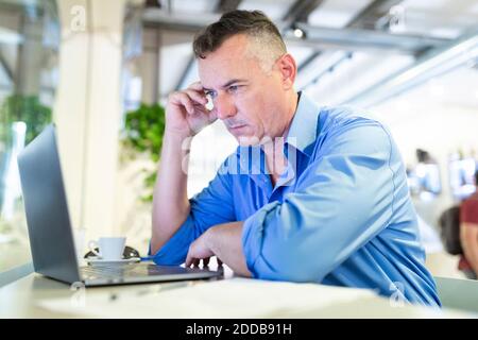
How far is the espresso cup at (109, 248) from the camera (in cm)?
113.5
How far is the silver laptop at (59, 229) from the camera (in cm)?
72.2
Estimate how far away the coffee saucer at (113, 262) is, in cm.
111.9
